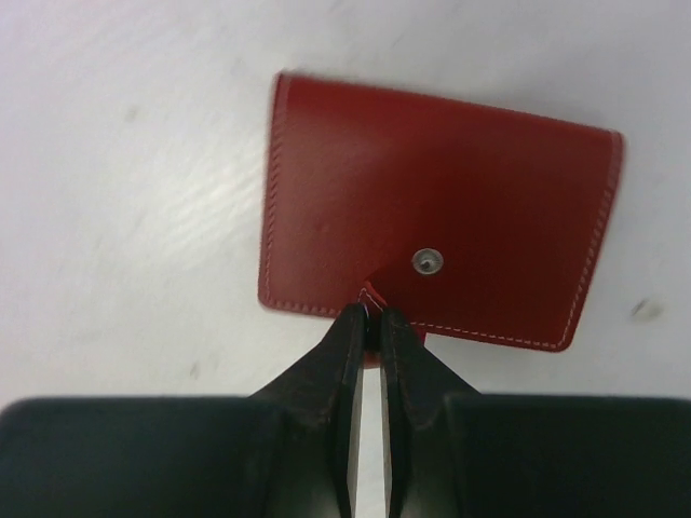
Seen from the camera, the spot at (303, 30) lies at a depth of 14 centimeters.
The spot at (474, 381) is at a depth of 18 centimeters.
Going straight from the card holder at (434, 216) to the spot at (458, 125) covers 3 centimeters.
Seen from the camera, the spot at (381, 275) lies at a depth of 14 centimeters.
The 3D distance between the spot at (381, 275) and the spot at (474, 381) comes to 7 centimeters.
